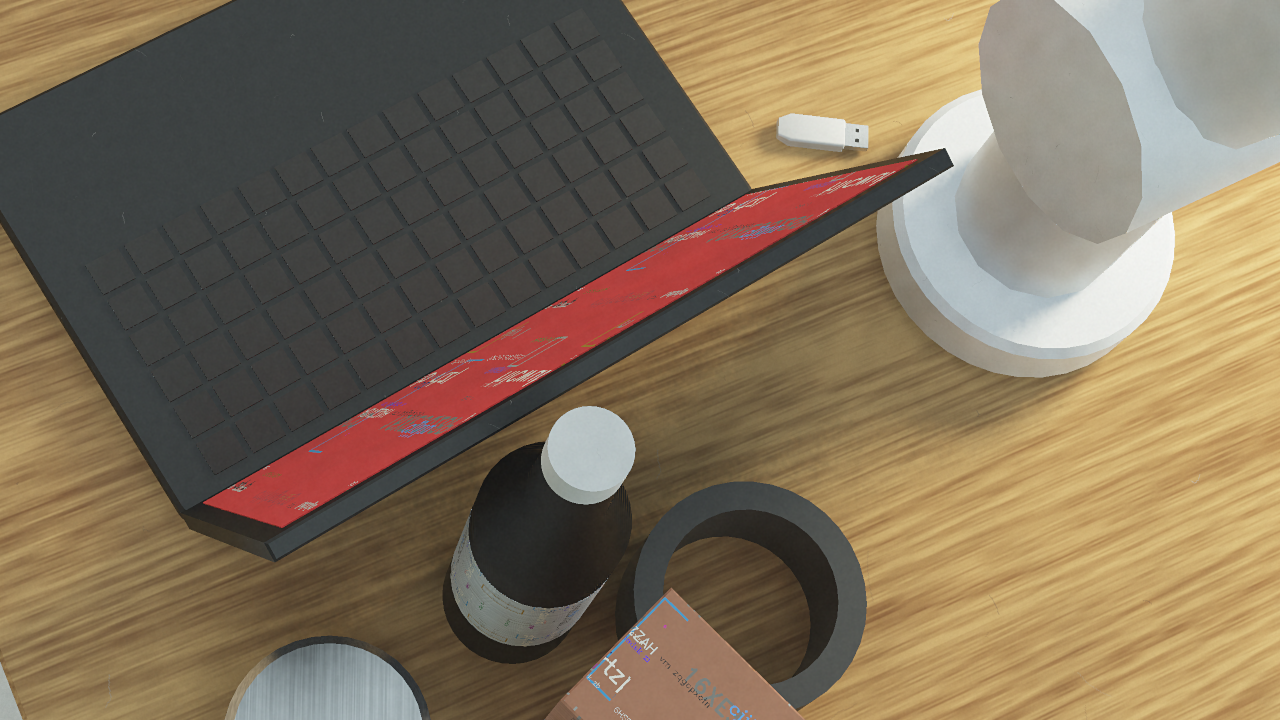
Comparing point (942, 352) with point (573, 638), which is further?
point (942, 352)

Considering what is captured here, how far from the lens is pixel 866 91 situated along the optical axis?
41.44 inches

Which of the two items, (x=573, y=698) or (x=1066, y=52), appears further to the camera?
(x=1066, y=52)

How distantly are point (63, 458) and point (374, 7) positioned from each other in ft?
0.836

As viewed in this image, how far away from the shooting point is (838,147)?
103.3 cm

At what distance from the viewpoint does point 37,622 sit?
0.903 metres

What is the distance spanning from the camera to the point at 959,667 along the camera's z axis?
96.7 cm

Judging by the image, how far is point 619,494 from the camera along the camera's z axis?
0.795 meters

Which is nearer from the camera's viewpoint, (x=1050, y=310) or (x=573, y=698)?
(x=573, y=698)

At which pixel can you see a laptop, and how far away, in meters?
(381, 236), 0.970 meters

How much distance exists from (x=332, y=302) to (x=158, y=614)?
6.14 inches

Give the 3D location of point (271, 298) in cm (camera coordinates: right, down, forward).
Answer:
(-16.3, -2.7, 95.2)

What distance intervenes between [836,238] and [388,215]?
0.213 m

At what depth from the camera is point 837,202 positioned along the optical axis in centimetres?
83.7

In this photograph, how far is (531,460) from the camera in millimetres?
783

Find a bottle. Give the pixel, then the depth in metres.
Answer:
(542, 538), 0.776 metres

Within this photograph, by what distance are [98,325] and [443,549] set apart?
0.179 m

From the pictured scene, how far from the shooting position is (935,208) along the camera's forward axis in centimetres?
99.9

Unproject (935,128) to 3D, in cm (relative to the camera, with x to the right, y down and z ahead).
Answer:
(13.9, -10.9, 101.3)
